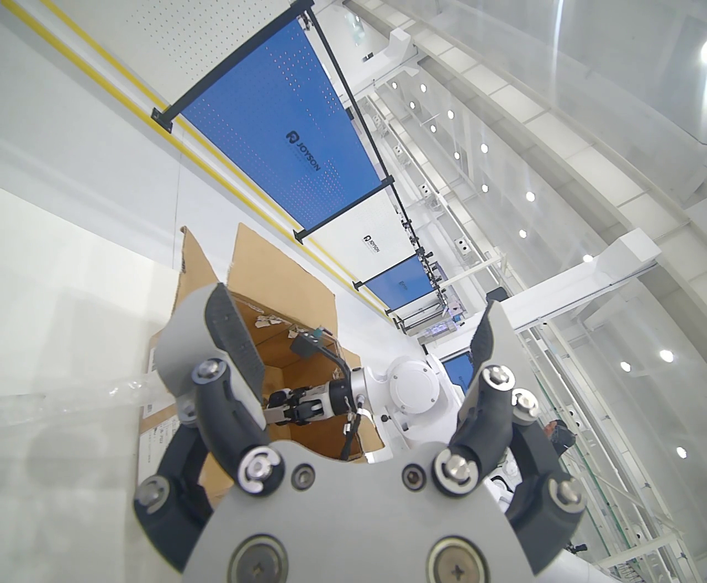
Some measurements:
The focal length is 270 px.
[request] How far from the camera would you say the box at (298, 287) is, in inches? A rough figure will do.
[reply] 21 inches
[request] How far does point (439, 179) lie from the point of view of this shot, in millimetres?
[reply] 9085 millimetres
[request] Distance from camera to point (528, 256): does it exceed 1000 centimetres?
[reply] No
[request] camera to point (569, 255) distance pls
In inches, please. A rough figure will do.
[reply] 282 inches
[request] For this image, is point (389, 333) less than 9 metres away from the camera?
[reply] Yes
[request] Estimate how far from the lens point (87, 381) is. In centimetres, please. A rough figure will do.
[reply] 30 centimetres
